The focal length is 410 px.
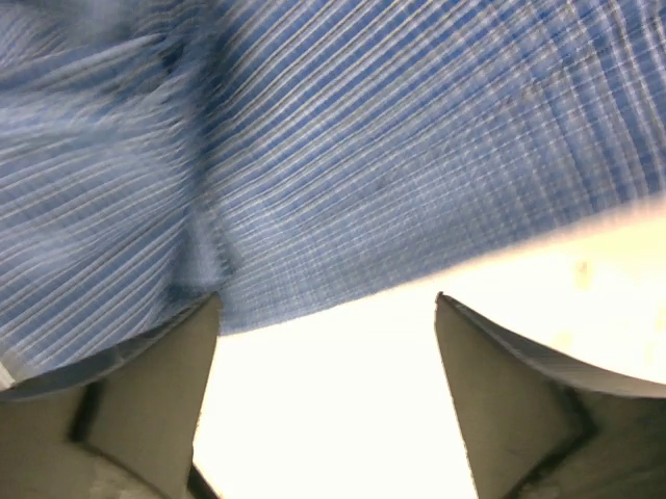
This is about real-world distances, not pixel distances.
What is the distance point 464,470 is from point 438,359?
0.077 m

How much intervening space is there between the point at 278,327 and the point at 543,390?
19.1 centimetres

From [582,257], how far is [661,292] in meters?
0.034

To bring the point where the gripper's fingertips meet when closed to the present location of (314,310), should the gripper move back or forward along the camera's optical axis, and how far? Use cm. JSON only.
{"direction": "forward", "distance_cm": 8.5}

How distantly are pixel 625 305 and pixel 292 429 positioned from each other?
0.691ft

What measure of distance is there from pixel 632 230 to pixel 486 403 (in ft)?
0.383

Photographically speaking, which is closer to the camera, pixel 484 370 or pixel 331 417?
pixel 484 370

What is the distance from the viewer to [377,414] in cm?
24.8

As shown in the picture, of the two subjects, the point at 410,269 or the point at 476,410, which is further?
the point at 410,269

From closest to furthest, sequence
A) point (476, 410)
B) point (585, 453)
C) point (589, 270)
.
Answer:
1. point (585, 453)
2. point (476, 410)
3. point (589, 270)

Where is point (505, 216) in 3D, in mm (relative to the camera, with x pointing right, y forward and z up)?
(78, 181, 15)

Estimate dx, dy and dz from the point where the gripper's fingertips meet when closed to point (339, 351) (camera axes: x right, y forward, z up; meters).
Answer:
(0.007, 0.092, -0.039)

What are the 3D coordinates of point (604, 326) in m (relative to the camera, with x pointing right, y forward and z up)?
(0.124, 0.184, -0.035)

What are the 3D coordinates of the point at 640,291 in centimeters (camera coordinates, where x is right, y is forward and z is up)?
(13.3, 17.3, -1.8)

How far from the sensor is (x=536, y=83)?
159 mm

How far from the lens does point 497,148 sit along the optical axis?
17.2 centimetres

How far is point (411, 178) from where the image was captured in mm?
189

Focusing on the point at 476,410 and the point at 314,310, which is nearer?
the point at 476,410

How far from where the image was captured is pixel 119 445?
0.079 metres

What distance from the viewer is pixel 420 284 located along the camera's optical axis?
20.7cm

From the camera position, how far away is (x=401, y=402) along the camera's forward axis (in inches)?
9.37

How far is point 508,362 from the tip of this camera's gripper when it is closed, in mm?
72

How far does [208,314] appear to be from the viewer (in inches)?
5.39

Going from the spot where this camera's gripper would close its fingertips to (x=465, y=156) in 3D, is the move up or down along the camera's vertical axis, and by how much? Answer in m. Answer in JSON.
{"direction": "up", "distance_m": 0.062}

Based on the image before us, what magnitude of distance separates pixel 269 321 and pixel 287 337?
15mm

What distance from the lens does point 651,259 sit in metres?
0.168

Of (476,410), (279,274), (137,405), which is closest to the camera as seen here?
(137,405)
